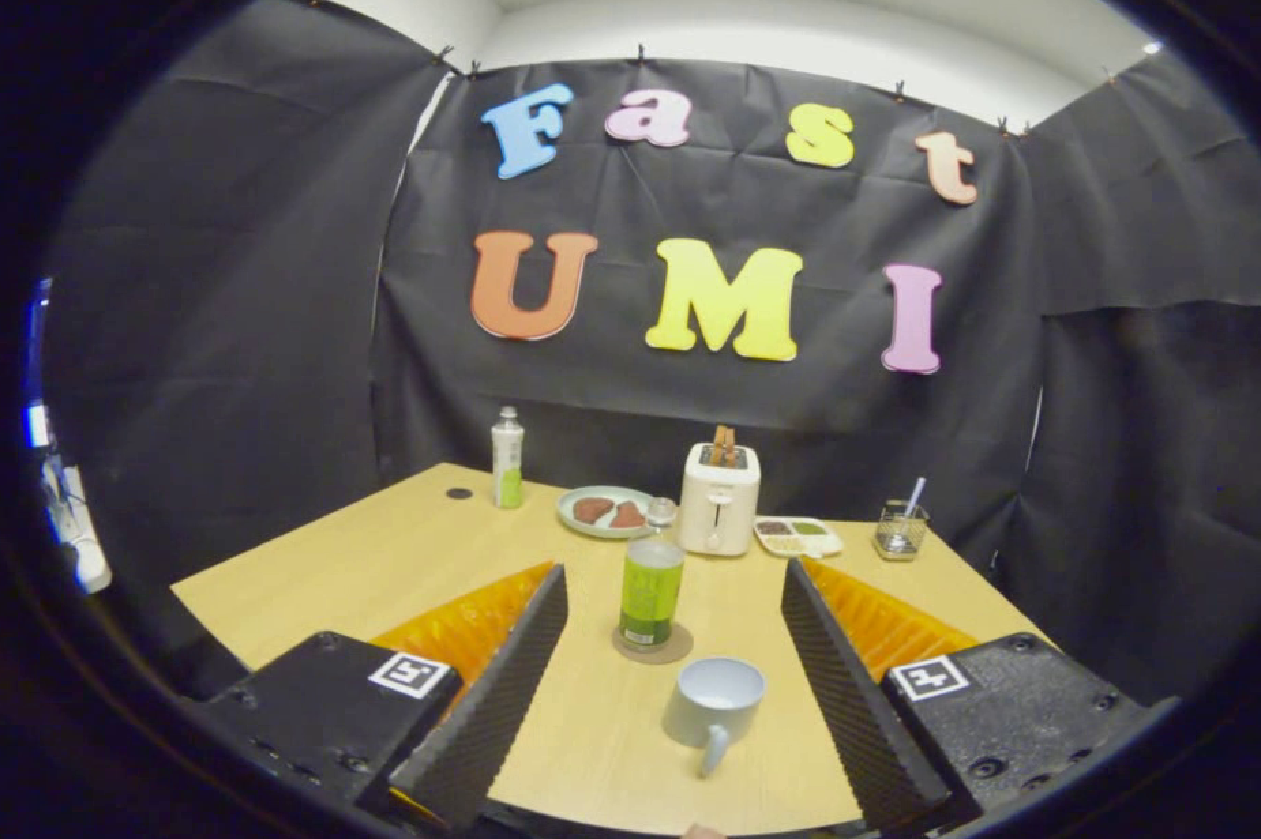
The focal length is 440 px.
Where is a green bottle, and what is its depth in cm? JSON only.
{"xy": [650, 590], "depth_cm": 40.8}
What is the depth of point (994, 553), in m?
0.95
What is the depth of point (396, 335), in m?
0.94
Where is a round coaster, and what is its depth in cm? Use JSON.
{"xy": [655, 644], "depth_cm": 41.4}
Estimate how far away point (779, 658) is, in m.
0.41
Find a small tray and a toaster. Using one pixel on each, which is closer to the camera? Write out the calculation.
Small tray: at (798, 535), depth ≈ 74.4 cm
Toaster: at (719, 497), depth ≈ 66.4 cm
Comparison: 66.4 < 74.4
Closer: toaster
